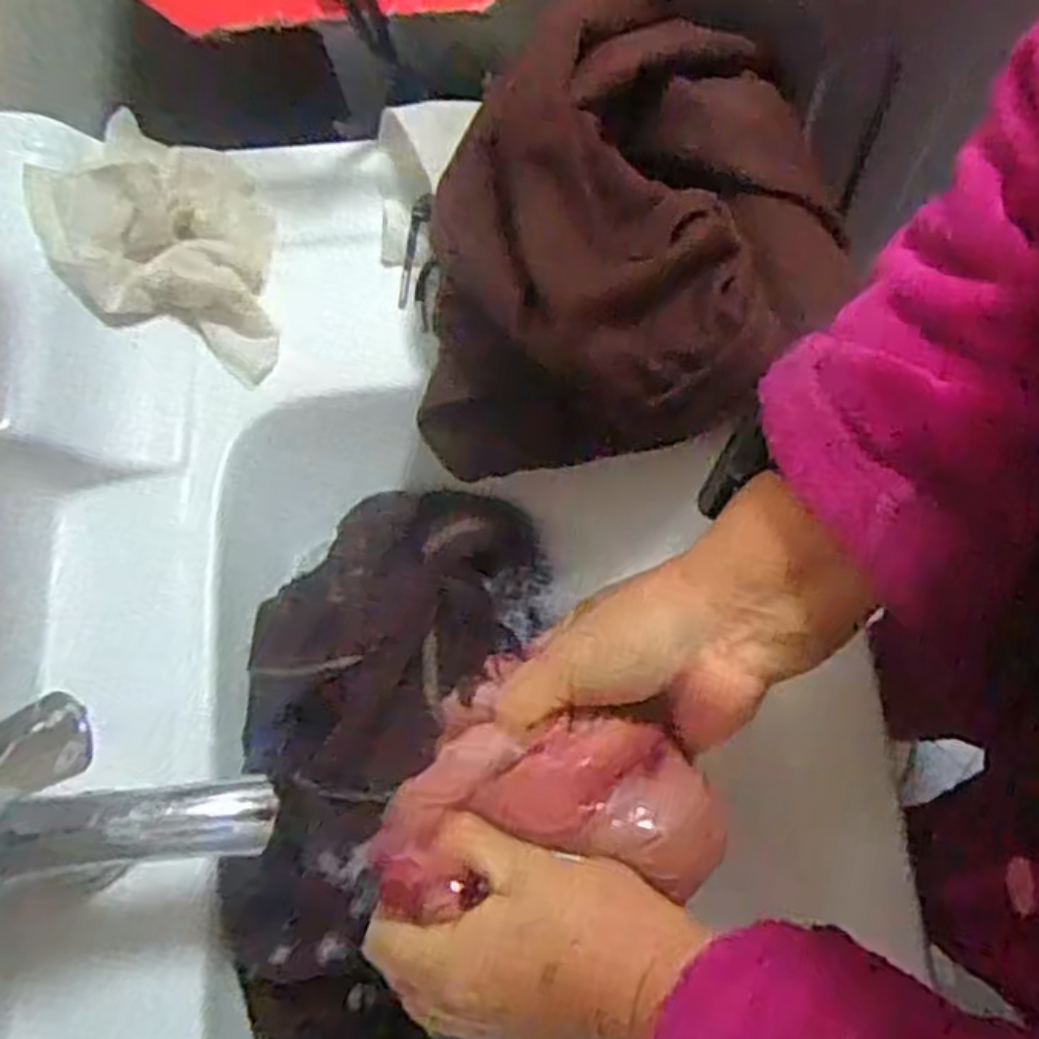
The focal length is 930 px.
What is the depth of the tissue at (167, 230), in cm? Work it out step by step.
Endpoints: (23, 173), (267, 286)
Physical size ~ 15.9 cm
Size in pixels = sqrt((267 - 23)**2 + (286 - 173)**2) = 269 px
Depth = focal length * physical size / size in pixels = 930 * 15.9 / 269 = 55.0 cm
